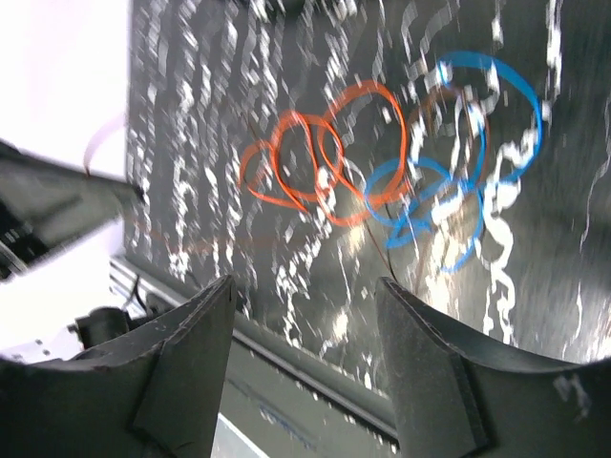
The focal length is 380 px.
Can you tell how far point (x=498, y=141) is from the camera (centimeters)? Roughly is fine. 27 centimeters.
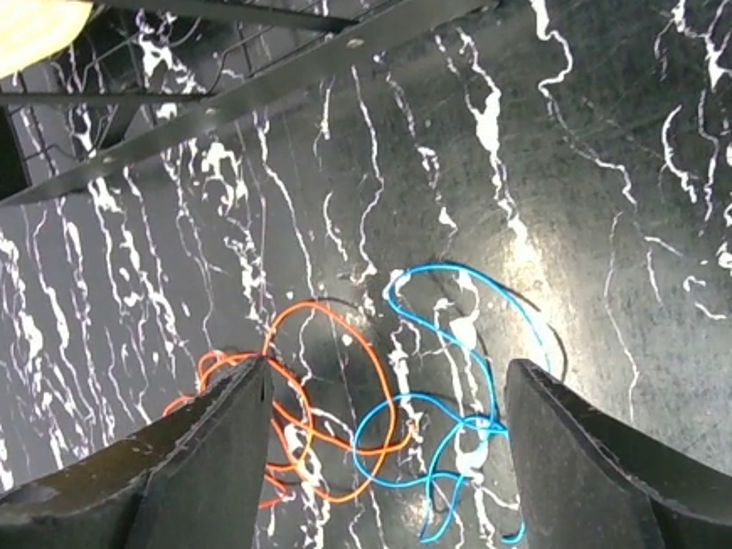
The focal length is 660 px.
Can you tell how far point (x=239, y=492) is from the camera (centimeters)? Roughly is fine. 12 centimeters.
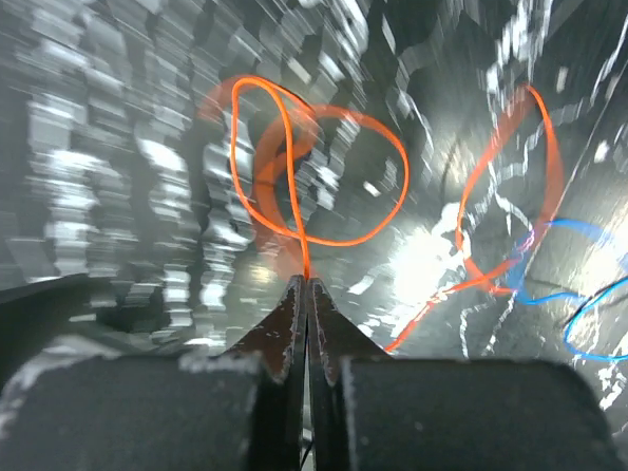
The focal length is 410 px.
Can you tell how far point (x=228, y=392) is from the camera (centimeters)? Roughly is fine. 3 centimeters.
